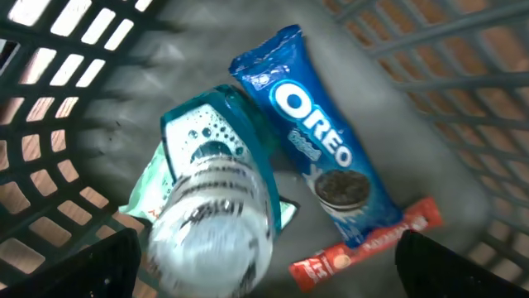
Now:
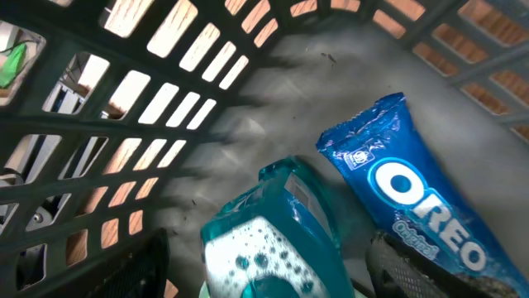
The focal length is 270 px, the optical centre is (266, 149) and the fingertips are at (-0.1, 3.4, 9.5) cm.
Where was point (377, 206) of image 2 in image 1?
[276, 120]
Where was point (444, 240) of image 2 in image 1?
[324, 145]
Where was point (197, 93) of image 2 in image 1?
[112, 11]
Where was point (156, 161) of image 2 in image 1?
[74, 79]
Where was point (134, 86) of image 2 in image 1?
out of view
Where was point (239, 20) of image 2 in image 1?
out of view
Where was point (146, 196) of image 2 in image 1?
[67, 116]
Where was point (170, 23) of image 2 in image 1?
out of view
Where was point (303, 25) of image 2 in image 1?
out of view
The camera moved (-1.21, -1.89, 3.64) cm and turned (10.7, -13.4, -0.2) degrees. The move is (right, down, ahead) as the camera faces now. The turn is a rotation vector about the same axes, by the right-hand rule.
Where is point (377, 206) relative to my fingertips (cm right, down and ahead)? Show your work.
Same point in image 1: (276, 120)
Lens distortion: small
Corrected for the turn = (276, 120) rotated by (-10.7, 13.4, 0.2) degrees = (341, 171)
Disparity in x = 341 − 377 = -36 px
Pixels from centre = 341 − 266 = 75 px
Depth = (focal length × move right − pixels from centre × move ahead) / disparity = (270 × (-1.21) − 75 × 3.64) / (-36) = (-326.7 − 273) / (-36) = -599.7 / (-36) = 16.7 cm
Right of the camera = (x − centre x) × depth / focal length = (377 − 266) × 16.7 / 270 = 6.9 cm
Down from the camera = (y − centre y) × depth / focal length = (206 − 149) × 16.7 / 270 = 3.5 cm
From the fingertips = (right, down, depth) − fingertips = (6.9, 3.5, 16.7) − (-0.1, 3.4, 9.5) = (7.0, 0.1, 7.2) cm
Is that point where the fingertips would close? no
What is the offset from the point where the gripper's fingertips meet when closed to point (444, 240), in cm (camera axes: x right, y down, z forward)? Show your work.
Same point in image 1: (324, 145)
Lens distortion: small
Corrected for the turn = (324, 145) rotated by (-10.7, 13.4, 0.2) degrees = (397, 198)
Disparity in x = 397 − 444 = -47 px
Pixels from centre = 397 − 266 = 131 px
Depth = (focal length × move right − pixels from centre × move ahead) / disparity = (270 × (-1.21) − 131 × 3.64) / (-47) = (-326.7 − 476.84) / (-47) = -803.54 / (-47) = 17.1 cm
Right of the camera ≈ 11.4 cm
Down from the camera ≈ 5.9 cm
From the fingertips = (right, down, depth) − fingertips = (11.4, 5.9, 17.1) − (-0.1, 3.4, 9.5) = (11.5, 2.5, 7.6) cm
Is that point where the fingertips would close? no
